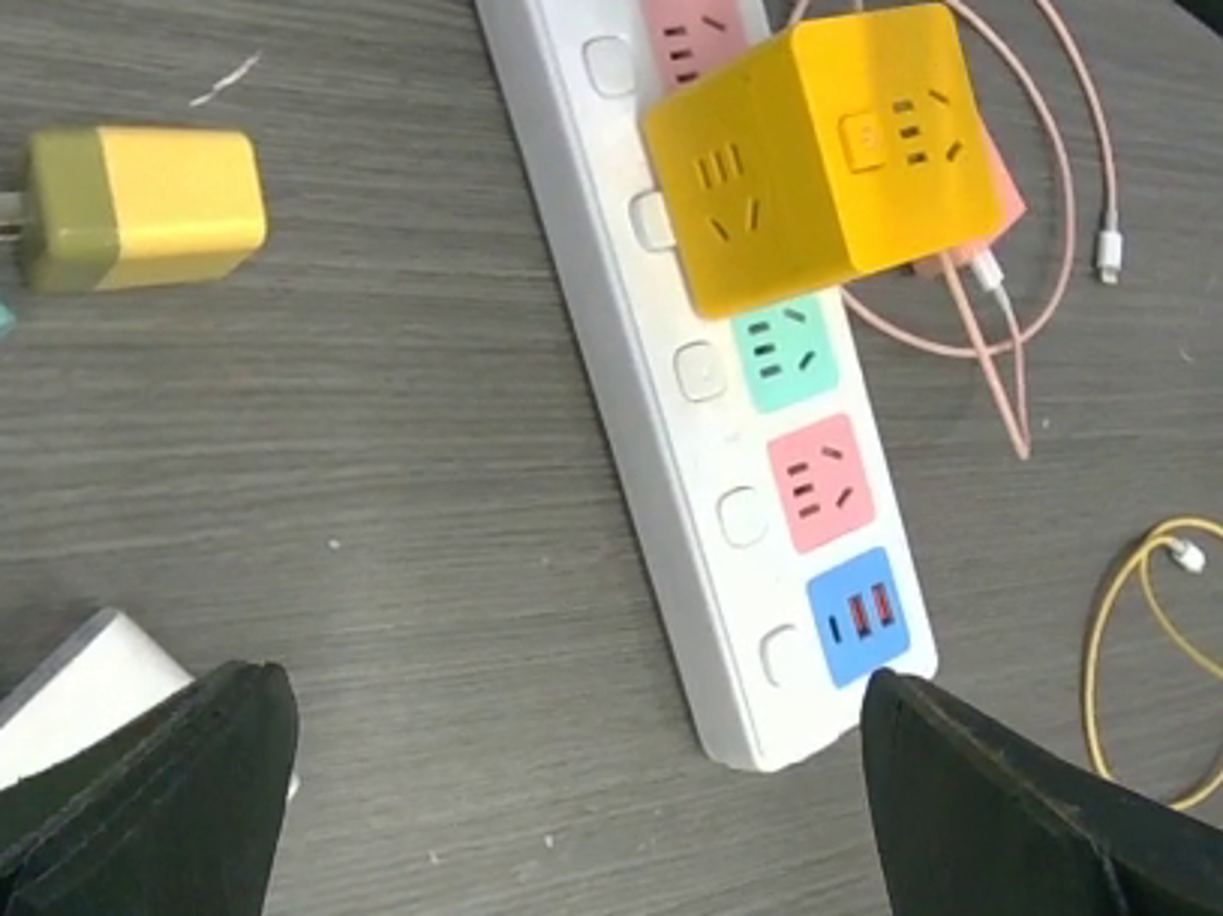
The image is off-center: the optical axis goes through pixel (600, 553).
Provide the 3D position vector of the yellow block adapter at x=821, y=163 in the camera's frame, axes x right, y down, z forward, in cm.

(5.0, -8.8, 26.6)

